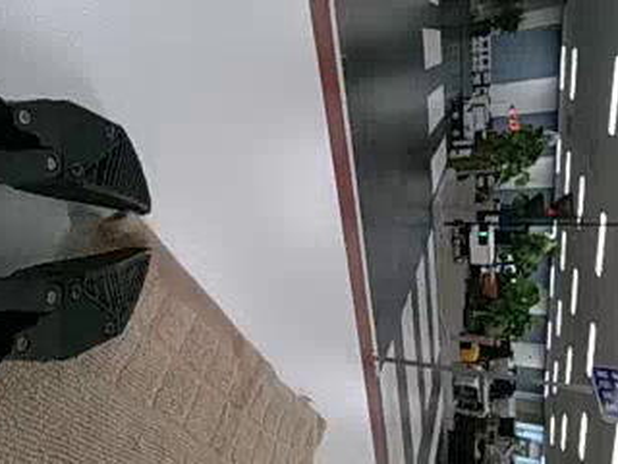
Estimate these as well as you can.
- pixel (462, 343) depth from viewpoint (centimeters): 925.1
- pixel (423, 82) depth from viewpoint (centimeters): 587.7
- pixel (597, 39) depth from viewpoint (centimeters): 817.8
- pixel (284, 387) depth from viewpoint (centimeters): 34.4
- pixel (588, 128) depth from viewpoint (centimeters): 878.8
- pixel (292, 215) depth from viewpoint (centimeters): 37.1
